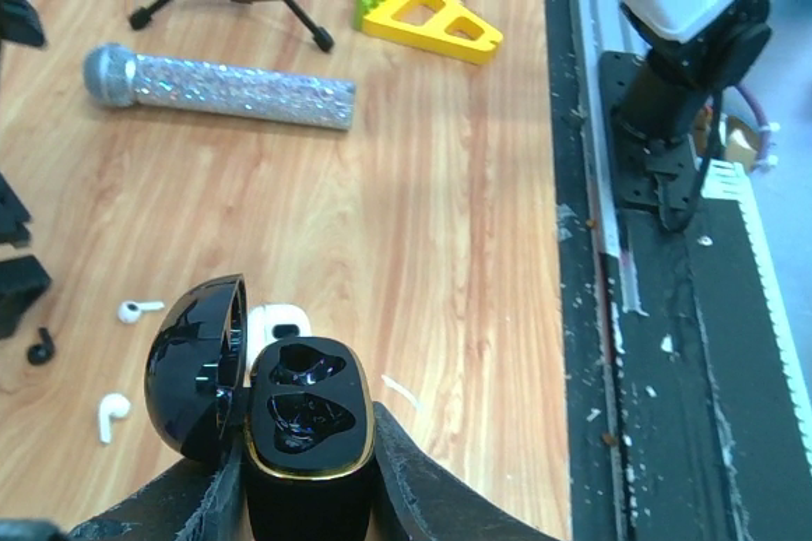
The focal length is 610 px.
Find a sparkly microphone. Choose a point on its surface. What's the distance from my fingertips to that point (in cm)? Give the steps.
Where the fingertips would meet: pixel (311, 412), depth ≈ 14.9 cm
Sparkly microphone: pixel (130, 77), depth ≈ 50.3 cm
Forward = object depth - fingertip depth = 50.3 - 14.9 = 35.4 cm
Right of the fingertips ≈ -15.4 cm
Down from the fingertips ≈ -23.8 cm
Straight-line distance = √(forward² + right² + down²) = √(35.4² + (-15.4)² + (-23.8)²) = 45.4 cm
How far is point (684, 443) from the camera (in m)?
0.39
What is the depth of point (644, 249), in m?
0.47
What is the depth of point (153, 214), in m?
0.48
